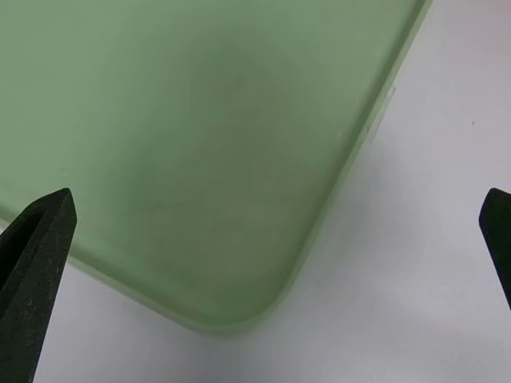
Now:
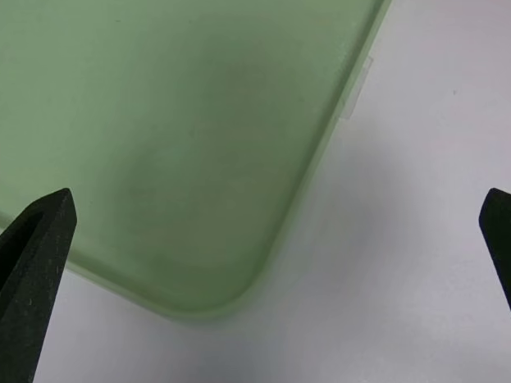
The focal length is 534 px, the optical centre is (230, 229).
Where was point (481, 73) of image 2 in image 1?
[500, 105]
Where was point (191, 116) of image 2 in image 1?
[218, 133]
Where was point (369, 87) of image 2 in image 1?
[392, 113]
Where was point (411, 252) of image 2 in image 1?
[426, 275]
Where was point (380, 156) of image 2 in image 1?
[399, 181]
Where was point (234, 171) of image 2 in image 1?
[257, 188]
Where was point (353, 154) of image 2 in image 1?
[373, 178]
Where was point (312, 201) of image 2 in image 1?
[332, 221]
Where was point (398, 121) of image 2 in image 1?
[418, 148]
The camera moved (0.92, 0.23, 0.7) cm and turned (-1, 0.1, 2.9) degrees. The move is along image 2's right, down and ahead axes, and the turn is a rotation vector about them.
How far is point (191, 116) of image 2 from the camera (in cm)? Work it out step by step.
Match in image 1: (218, 133)
Lens distortion: small
Without the rotation = (218, 133) rotated by (1, -0.1, -2.9) degrees = (212, 124)
Parallax in x = 212 - 191 = 21 px
Pixels from centre = 212 - 230 = -18 px
Depth = (focal length · move right - pixels from centre · move ahead) / parallax = (534 · 0.92 - (-18) · 0.7) / 21 = (491.28 - (-12.6)) / 21 = 503.88 / 21 = 24.0 cm
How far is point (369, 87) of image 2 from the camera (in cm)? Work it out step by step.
Match in image 1: (392, 113)
Lens distortion: small
Without the rotation = (392, 113) rotated by (1, -0.1, -2.9) degrees = (385, 95)
Parallax in x = 385 - 369 = 16 px
Pixels from centre = 385 - 230 = 155 px
Depth = (focal length · move right - pixels from centre · move ahead) / parallax = (534 · 0.92 - 155 · 0.7) / 16 = (491.28 - 108.5) / 16 = 382.78 / 16 = 23.9 cm
